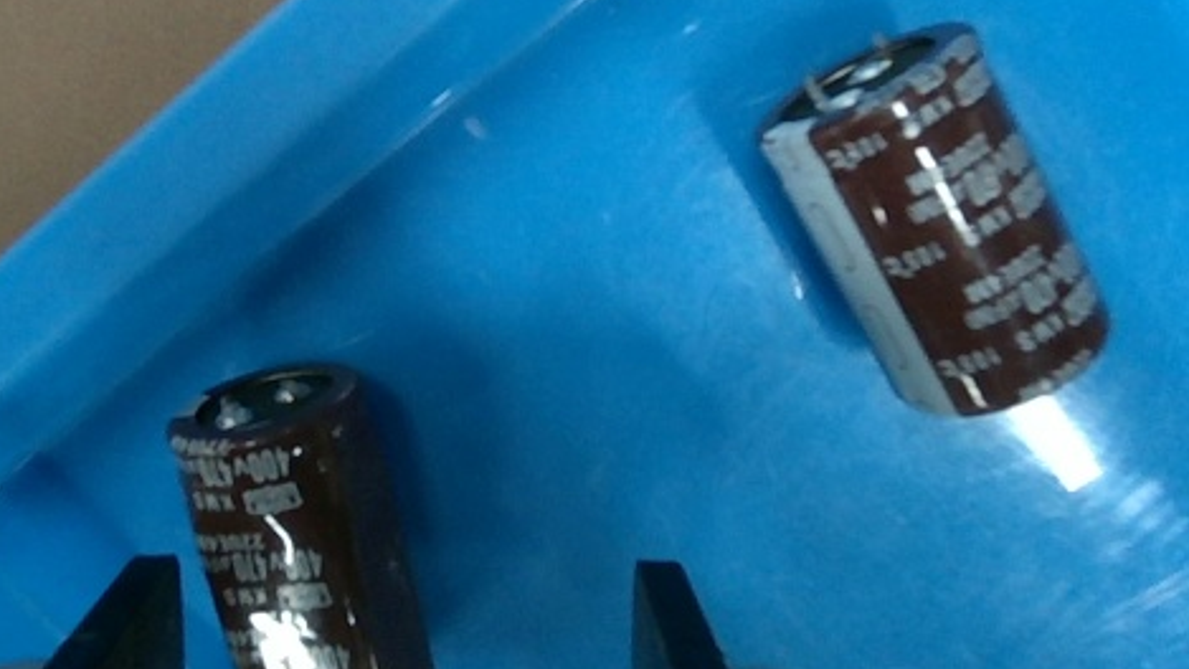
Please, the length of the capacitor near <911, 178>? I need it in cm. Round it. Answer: 5 cm
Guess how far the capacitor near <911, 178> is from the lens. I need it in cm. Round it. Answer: 12 cm
